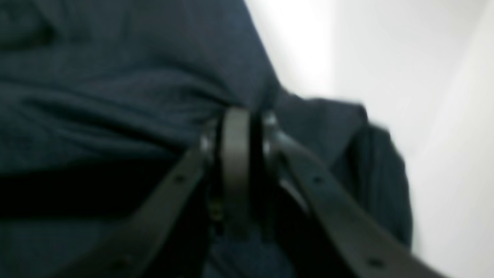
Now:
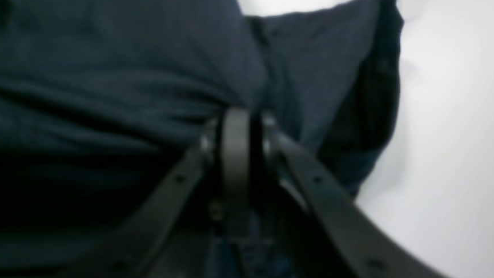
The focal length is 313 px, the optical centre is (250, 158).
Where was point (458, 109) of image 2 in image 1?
[470, 230]
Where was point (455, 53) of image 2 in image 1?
[466, 168]
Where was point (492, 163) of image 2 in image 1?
out of view
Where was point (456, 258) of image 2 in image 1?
out of view
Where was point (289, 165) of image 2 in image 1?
on the gripper
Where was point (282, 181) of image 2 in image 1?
on the gripper
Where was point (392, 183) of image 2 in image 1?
out of view
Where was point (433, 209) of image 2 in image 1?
out of view
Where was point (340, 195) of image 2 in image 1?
on the gripper
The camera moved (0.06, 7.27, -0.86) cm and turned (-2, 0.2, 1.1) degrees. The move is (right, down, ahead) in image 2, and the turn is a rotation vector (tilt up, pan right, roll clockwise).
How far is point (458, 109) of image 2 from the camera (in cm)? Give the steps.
In image 1: (470, 230)
Lens distortion: small
Without the rotation = (470, 230) rotated by (2, -0.2, -1.1) degrees = (468, 214)
Shift in y = 214 - 109 = 105 px
Pixels from centre = 214 - 158 = 56 px
Depth = (focal length * move down - pixels from centre * move ahead) / shift = (313 * 7.27 - 56 * (-0.86)) / 105 = (2275.51 - (-48.16)) / 105 = 2323.67 / 105 = 22.1 cm
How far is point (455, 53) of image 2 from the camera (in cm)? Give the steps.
In image 1: (466, 168)
Lens distortion: small
Without the rotation = (466, 168) rotated by (2, -0.2, -1.1) degrees = (464, 153)
Shift in y = 153 - 53 = 100 px
Pixels from centre = 153 - 158 = -5 px
Depth = (focal length * move down - pixels from centre * move ahead) / shift = (313 * 7.27 - (-5) * (-0.86)) / 100 = (2275.51 - 4.3) / 100 = 2271.21 / 100 = 22.7 cm
